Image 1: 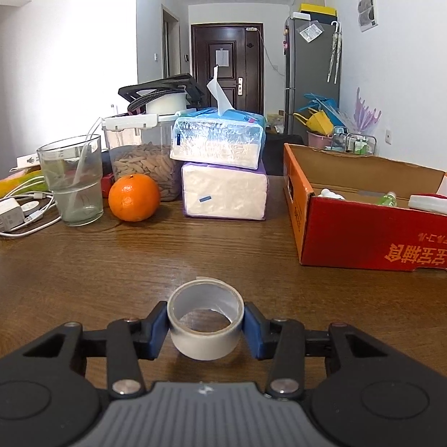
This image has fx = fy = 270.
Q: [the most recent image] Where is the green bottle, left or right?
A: Right.
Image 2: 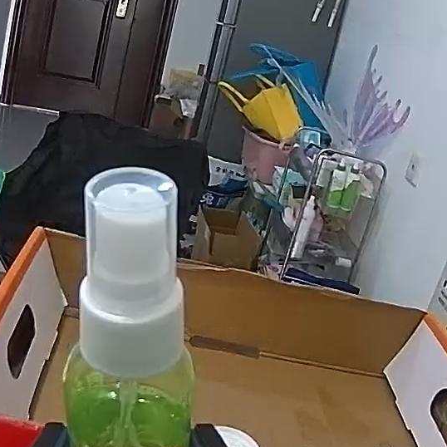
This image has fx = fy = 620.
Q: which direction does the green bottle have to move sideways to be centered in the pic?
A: Right.
